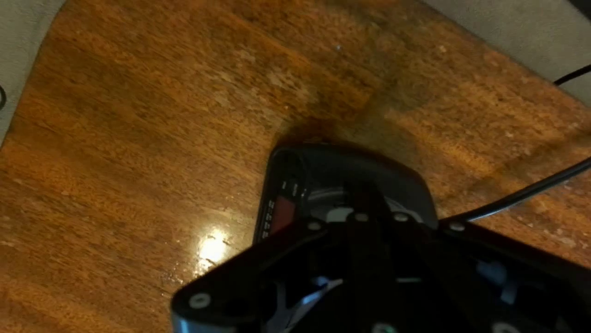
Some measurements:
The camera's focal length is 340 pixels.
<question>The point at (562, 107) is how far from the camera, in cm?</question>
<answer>About 21.6 centimeters</answer>
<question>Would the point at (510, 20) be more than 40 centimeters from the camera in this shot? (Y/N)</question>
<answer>N</answer>
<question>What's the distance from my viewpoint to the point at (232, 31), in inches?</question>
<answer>About 8.0 inches</answer>
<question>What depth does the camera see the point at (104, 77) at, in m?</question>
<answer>About 0.206 meters</answer>
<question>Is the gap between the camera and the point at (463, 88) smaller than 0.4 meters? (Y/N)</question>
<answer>Y</answer>
